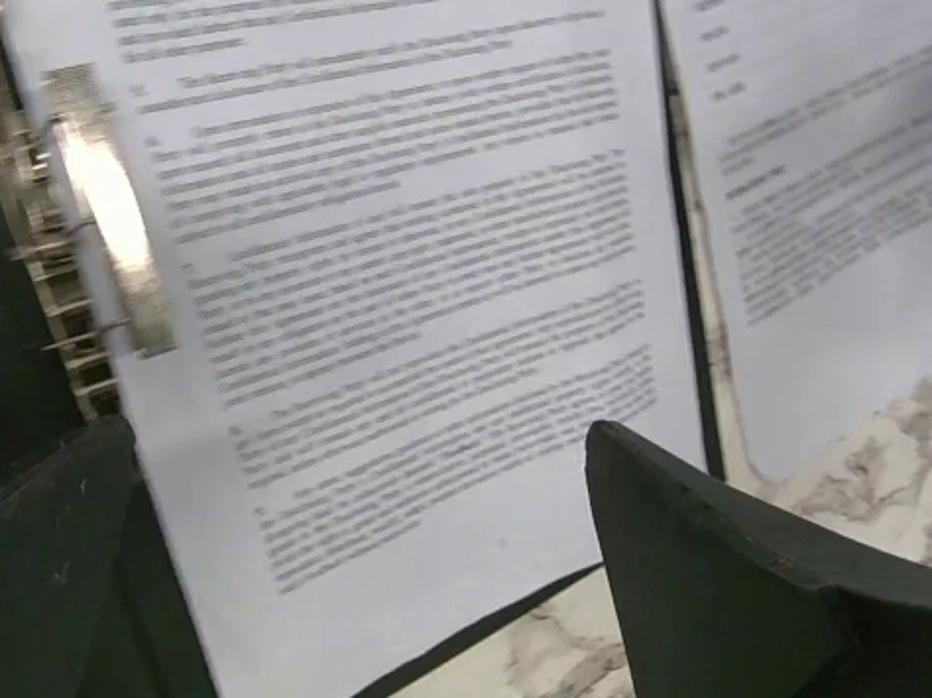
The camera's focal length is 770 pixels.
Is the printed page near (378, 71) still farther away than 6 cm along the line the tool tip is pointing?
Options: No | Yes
Yes
